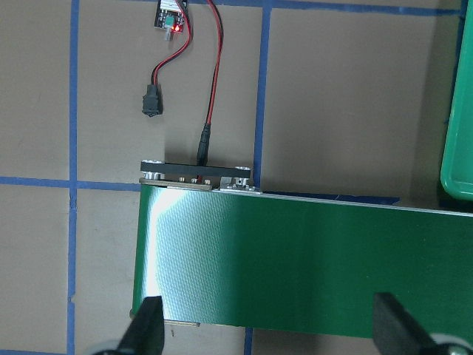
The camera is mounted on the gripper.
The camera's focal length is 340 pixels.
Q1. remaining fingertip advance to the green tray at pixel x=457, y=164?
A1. 28.1 cm

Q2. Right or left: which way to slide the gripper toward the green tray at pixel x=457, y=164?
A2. right

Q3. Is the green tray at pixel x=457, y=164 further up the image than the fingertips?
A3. yes

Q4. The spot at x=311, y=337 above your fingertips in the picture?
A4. no

